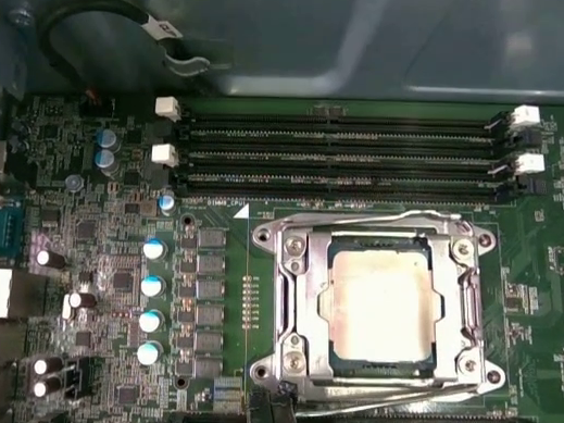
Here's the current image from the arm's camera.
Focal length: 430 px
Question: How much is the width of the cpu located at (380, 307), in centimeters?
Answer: about 4.7 centimeters

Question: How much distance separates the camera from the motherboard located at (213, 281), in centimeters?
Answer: about 17.6 centimeters

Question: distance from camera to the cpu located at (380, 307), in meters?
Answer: about 0.172 meters

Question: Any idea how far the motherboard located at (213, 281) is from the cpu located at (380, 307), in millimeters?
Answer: about 68 millimeters

